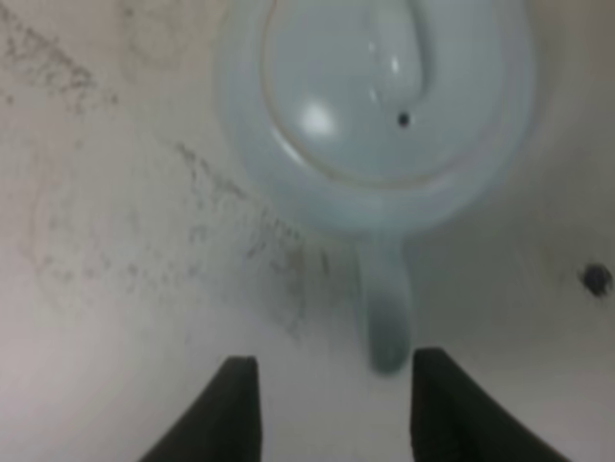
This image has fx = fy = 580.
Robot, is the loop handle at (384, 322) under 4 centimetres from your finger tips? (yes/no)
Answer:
No.
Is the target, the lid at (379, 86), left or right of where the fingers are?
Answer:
Right.
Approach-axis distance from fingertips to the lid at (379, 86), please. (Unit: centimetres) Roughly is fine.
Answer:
9 centimetres.
